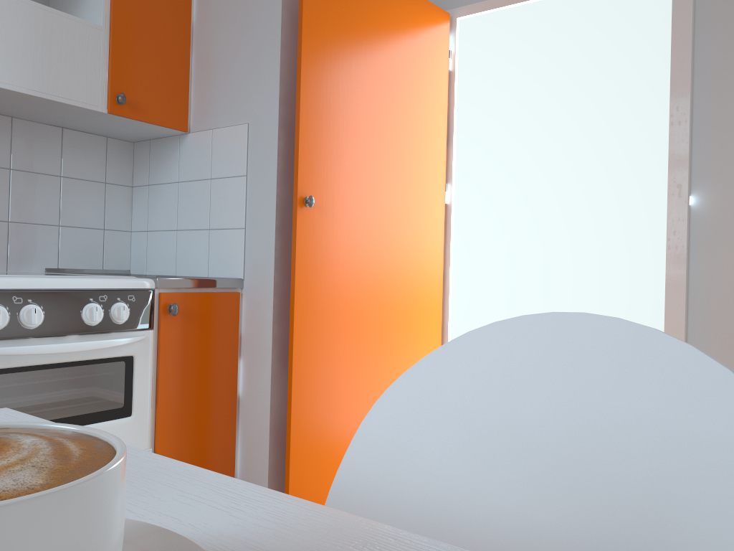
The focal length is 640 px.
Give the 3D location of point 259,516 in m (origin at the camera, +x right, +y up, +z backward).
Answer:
(-0.04, -0.12, -0.32)

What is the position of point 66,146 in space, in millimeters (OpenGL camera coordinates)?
(-1069, 462, -2411)

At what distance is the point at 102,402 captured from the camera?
1815mm

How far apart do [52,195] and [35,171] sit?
0.35ft

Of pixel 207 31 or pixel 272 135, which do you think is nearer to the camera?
pixel 272 135

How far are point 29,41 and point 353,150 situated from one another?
109 cm

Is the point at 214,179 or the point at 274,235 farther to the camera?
the point at 214,179

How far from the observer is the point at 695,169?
2.22 meters

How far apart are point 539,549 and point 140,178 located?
247 centimetres

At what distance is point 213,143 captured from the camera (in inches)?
92.4

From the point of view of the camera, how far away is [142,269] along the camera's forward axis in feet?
8.50

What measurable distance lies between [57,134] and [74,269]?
511 millimetres

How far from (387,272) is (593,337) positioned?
2.02 meters

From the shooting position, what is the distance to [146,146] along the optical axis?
2.59 metres

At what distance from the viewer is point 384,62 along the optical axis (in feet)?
7.92

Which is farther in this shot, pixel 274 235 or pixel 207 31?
pixel 207 31

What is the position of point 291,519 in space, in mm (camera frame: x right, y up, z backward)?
(-28, -123, -312)

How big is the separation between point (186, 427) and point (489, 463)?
1744 mm

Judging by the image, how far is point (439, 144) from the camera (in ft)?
8.85

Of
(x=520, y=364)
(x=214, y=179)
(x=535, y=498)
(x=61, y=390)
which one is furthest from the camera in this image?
(x=214, y=179)

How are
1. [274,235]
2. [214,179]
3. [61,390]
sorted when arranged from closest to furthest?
[61,390], [274,235], [214,179]

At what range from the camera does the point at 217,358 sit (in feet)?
7.06

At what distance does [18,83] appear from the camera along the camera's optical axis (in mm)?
1924
